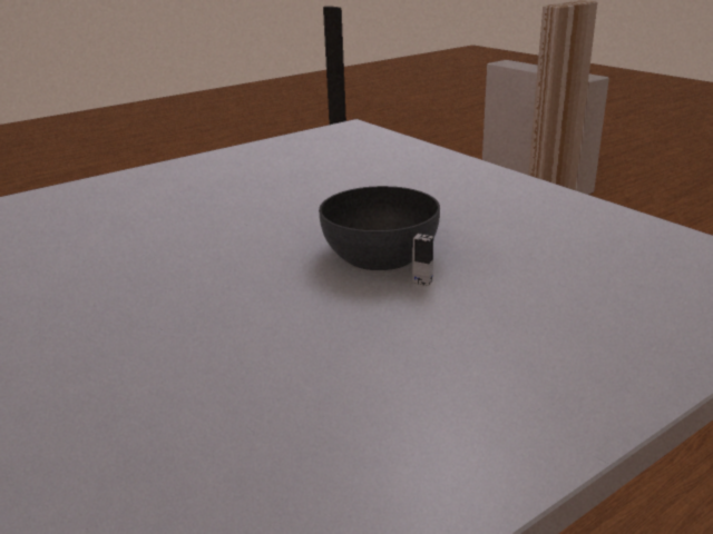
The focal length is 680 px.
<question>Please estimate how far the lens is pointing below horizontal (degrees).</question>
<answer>27</answer>
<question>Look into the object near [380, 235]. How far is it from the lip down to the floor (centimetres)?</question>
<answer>5.3</answer>
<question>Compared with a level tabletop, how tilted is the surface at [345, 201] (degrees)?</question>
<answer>84</answer>
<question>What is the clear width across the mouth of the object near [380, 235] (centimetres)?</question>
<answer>12.3</answer>
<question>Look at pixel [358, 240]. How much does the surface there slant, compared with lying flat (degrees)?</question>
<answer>84</answer>
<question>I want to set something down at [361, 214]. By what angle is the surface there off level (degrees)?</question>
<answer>67</answer>
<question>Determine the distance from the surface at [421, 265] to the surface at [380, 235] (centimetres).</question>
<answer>5.0</answer>
